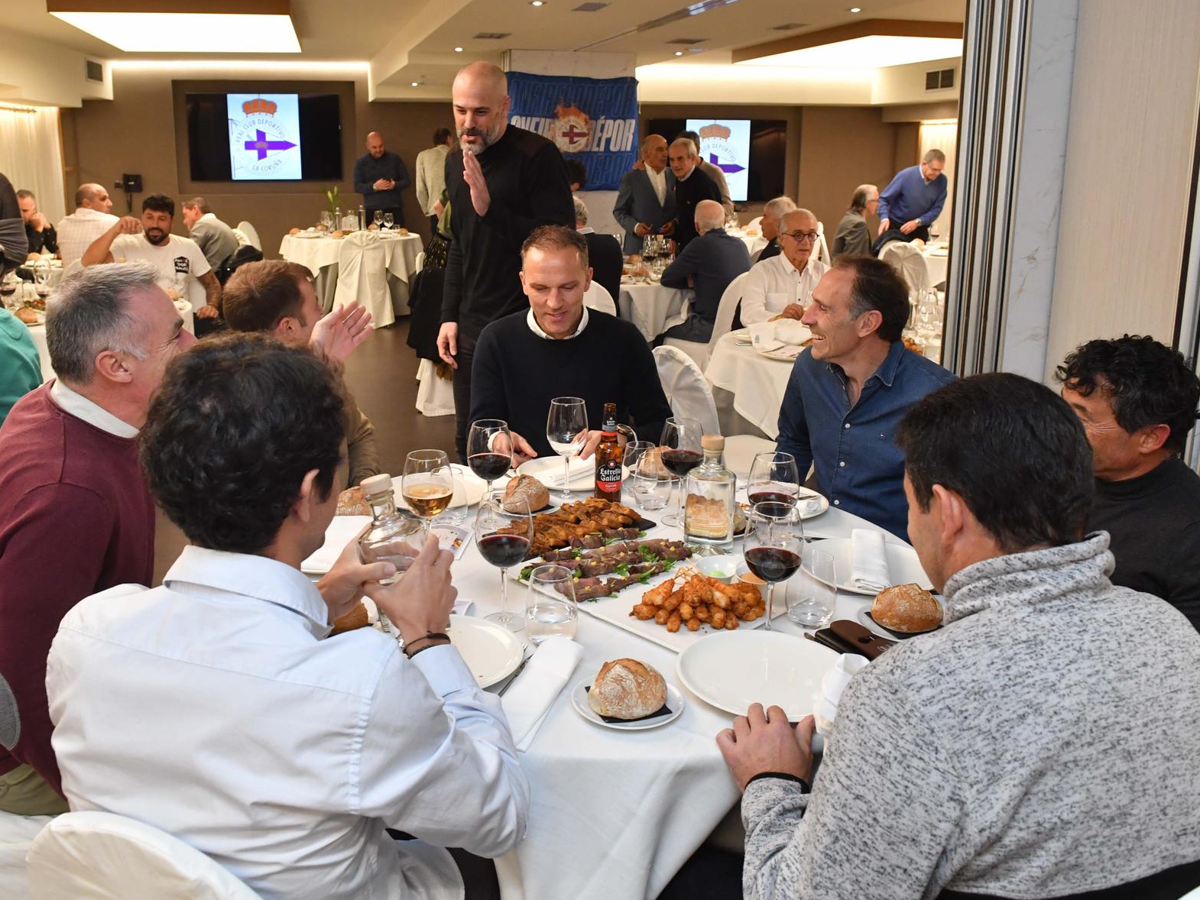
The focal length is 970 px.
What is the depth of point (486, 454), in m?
2.334
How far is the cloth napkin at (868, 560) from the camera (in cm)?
193.0
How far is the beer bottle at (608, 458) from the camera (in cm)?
234.0
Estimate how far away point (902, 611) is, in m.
1.717
